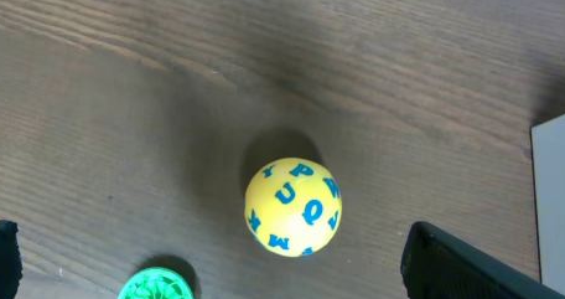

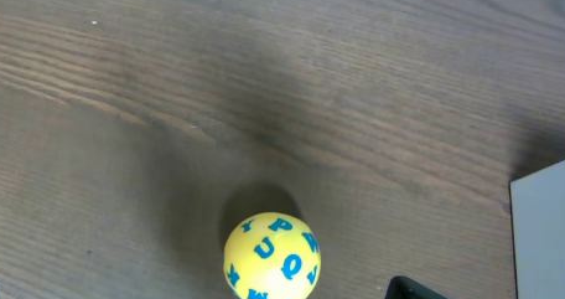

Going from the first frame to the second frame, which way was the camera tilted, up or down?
up

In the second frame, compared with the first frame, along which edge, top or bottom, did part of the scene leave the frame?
bottom

